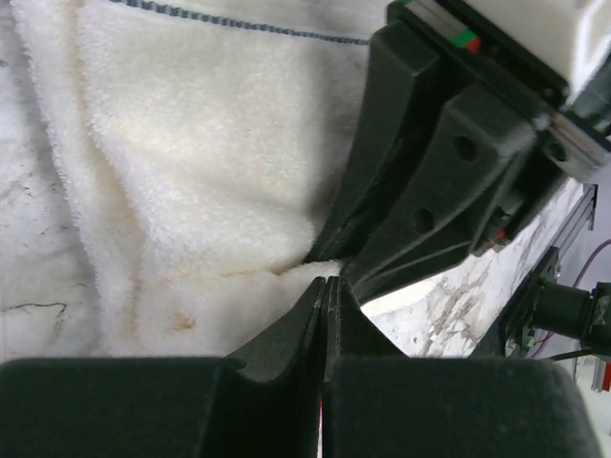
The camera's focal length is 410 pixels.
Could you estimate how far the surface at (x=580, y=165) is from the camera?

The surface at (x=580, y=165) lies at roughly 10.2 cm from the camera.

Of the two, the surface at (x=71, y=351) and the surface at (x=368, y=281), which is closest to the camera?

Comparing how far the surface at (x=71, y=351) and the surface at (x=368, y=281) are from the camera, the nearer is the surface at (x=71, y=351).

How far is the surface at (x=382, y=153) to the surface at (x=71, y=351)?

The distance from the surface at (x=382, y=153) to the surface at (x=71, y=351) is 12.0 cm.

